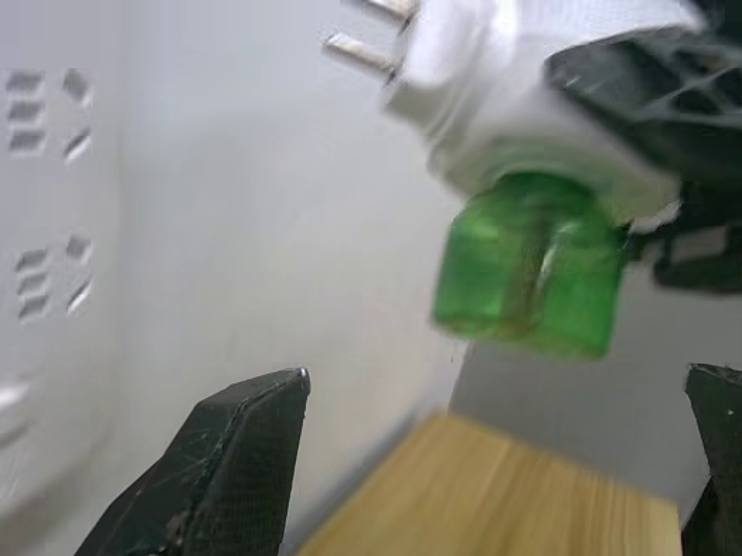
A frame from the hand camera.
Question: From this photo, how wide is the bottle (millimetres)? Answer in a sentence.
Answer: A gripper closing on the bottle needs an opening of about 39 millimeters.

